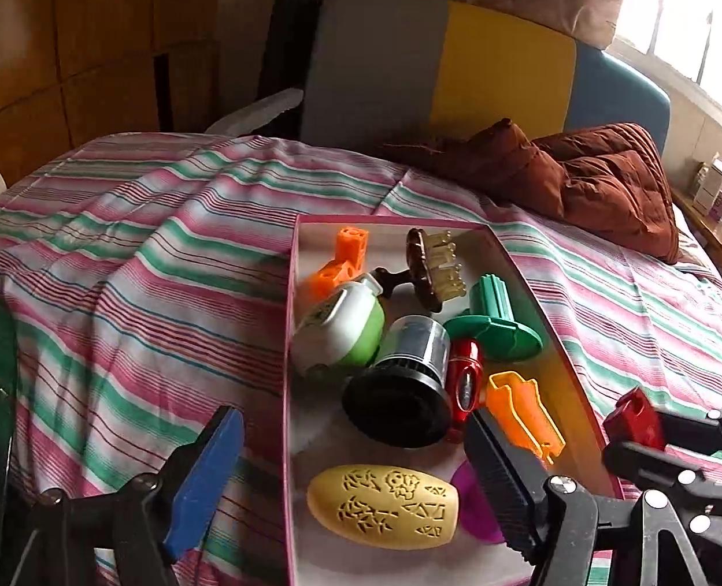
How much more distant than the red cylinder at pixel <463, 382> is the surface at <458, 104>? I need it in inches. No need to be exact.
26
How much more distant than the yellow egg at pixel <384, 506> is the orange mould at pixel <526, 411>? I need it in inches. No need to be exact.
2
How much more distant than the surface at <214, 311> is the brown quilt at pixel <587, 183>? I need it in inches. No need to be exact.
7
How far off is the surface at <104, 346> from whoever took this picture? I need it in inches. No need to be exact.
8
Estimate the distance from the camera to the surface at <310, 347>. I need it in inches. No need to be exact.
8
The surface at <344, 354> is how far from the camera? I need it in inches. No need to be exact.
7
